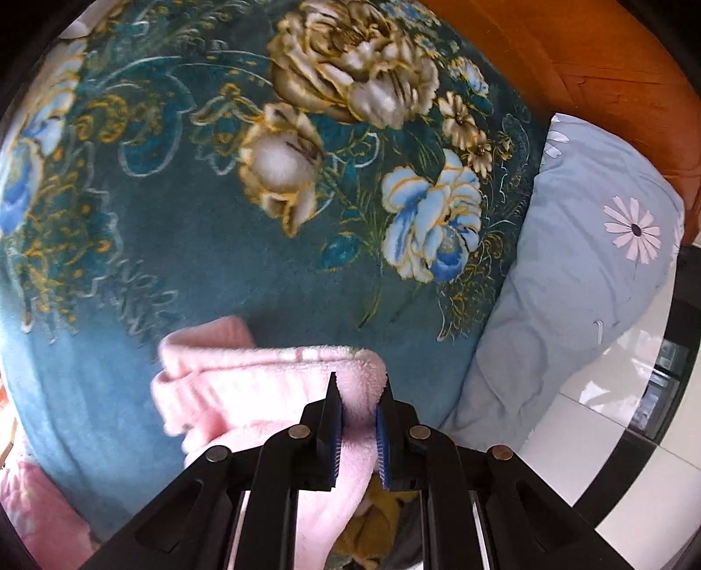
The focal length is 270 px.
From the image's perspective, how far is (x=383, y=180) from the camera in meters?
0.275

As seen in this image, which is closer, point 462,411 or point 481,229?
point 481,229

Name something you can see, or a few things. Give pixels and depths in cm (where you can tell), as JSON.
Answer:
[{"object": "pink fleece garment", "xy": [245, 386]}, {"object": "floral blanket", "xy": [218, 244], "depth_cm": 21.0}]

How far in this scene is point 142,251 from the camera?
0.172 meters

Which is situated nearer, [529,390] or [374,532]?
[374,532]

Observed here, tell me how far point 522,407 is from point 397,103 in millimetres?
620

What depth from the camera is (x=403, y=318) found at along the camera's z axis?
35.2 centimetres

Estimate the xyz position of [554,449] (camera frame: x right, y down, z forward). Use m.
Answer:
(1.131, 0.803, 1.046)

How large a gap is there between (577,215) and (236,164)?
1.826 feet

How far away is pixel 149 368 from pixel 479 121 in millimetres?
536

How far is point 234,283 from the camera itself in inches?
8.97

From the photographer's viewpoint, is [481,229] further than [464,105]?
Yes

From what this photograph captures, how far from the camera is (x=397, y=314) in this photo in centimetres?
34.5

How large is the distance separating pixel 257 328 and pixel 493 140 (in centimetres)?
44.9

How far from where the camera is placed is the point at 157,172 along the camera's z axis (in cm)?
15.9

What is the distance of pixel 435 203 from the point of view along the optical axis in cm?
32.3

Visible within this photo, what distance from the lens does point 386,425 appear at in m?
0.081

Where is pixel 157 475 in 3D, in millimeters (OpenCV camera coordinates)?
(-244, 210, 218)
